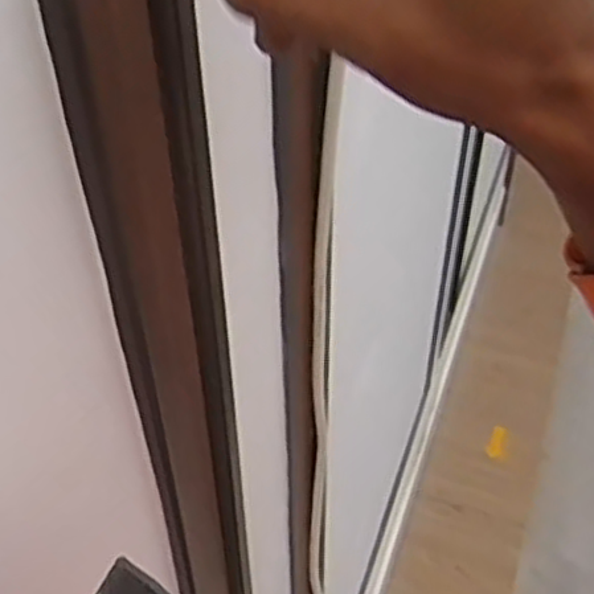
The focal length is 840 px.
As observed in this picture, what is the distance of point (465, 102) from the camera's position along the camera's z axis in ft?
0.852

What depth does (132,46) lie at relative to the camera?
34.7cm

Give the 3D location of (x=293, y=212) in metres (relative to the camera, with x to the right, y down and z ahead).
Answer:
(-0.004, -0.059, 0.598)

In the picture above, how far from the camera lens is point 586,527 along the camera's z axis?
243.5 cm

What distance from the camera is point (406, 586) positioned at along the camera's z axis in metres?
2.328

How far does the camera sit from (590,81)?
0.262 m

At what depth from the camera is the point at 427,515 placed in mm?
2483

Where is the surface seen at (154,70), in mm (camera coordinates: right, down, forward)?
(-63, -98, 367)

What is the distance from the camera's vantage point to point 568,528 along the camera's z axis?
8.018 feet

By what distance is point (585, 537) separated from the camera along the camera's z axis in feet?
7.950

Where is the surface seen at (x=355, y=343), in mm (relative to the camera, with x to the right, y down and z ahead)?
(128, 107, 1921)

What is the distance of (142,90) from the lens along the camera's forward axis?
365 mm

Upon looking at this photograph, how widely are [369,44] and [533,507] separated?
2516 millimetres
